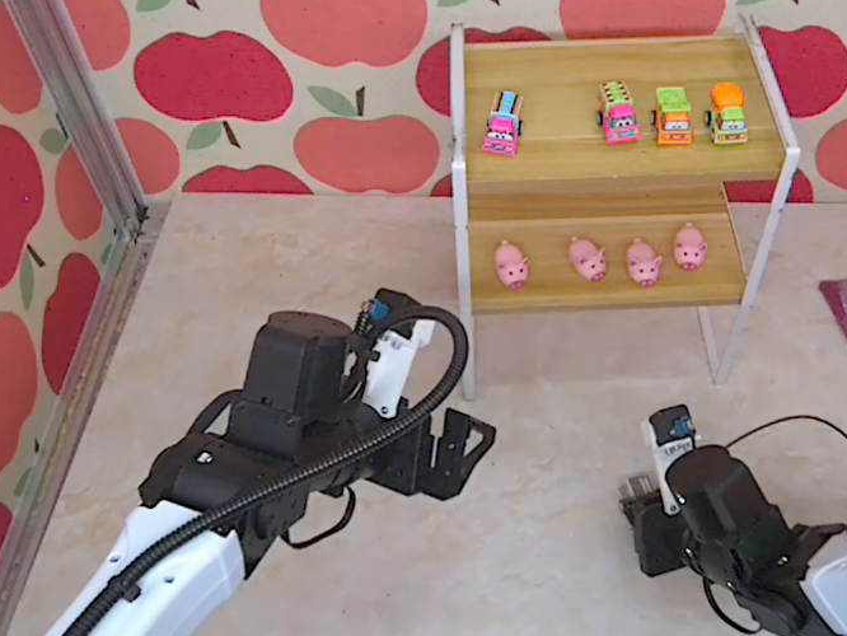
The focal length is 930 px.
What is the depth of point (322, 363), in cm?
61.3
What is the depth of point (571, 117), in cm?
83.6
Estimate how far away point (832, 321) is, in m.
1.121
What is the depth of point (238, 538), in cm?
53.3
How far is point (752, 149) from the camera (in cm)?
82.2
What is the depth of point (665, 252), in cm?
96.1
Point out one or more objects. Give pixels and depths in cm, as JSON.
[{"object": "green toy car", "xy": [674, 127], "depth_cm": 80.8}, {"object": "pink teal toy car", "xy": [502, 135], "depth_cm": 79.9}, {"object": "pink square toy", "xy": [588, 260], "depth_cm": 93.4}, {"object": "wooden two-tier shelf", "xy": [589, 173], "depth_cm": 80.1}, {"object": "orange green toy truck", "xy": [725, 113], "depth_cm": 80.8}]
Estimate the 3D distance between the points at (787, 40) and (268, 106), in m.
0.631
